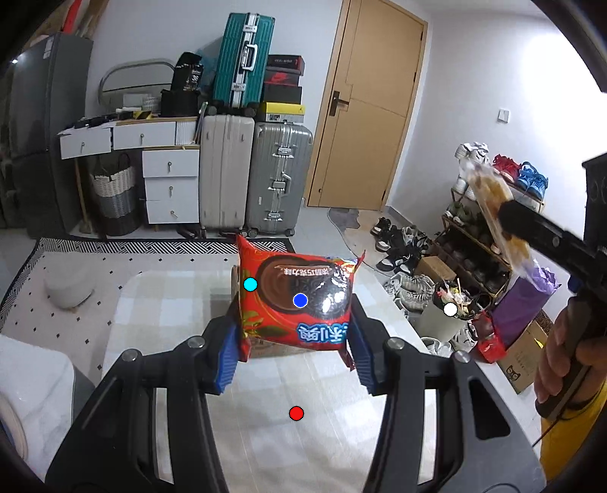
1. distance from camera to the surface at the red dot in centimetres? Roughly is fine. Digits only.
33
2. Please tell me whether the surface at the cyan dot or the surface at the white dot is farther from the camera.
surface at the white dot
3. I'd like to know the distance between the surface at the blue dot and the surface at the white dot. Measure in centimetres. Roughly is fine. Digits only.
123
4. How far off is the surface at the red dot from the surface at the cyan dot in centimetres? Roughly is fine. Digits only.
36
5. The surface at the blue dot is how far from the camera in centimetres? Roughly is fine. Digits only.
11
